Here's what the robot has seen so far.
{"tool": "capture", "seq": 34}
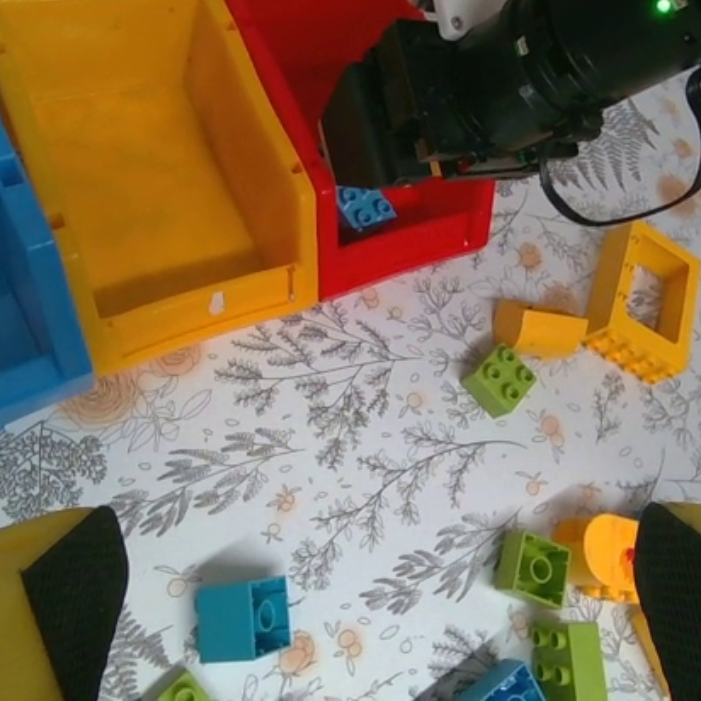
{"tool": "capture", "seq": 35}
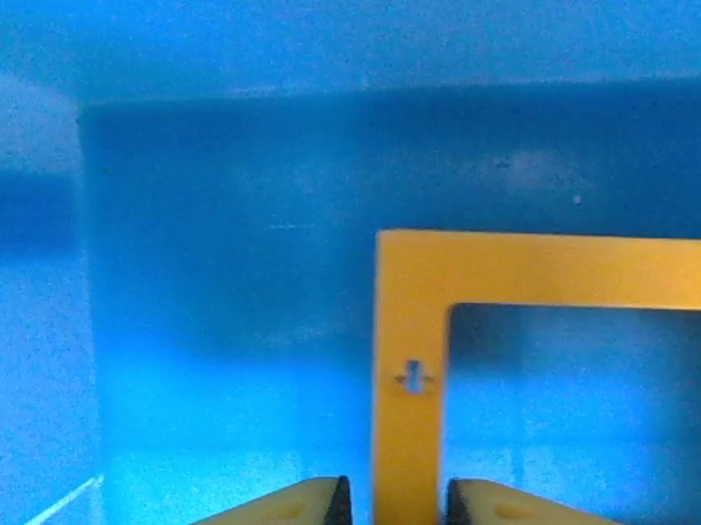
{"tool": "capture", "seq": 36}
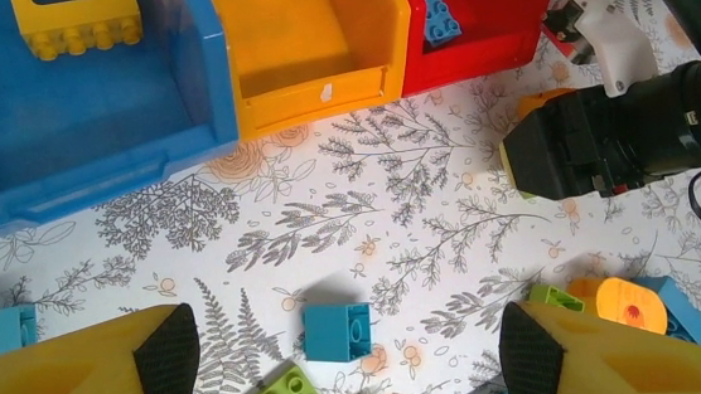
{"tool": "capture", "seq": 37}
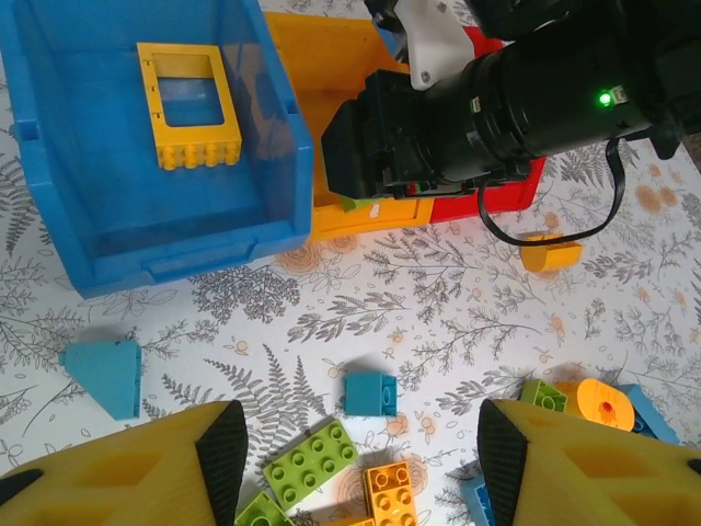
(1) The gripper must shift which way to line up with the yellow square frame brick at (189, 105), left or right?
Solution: left
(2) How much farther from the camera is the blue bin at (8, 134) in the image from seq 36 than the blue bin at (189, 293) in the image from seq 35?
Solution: 15.8 cm
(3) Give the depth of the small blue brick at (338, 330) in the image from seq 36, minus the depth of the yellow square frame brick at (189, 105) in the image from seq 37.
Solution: -8.5 cm
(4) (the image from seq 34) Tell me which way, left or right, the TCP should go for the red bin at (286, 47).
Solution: left
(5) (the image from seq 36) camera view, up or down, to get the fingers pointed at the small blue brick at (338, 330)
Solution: down
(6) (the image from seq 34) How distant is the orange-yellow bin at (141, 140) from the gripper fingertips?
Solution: 34.2 cm
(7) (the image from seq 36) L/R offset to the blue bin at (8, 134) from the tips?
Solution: left: 19.2 cm
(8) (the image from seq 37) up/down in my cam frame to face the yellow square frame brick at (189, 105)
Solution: up
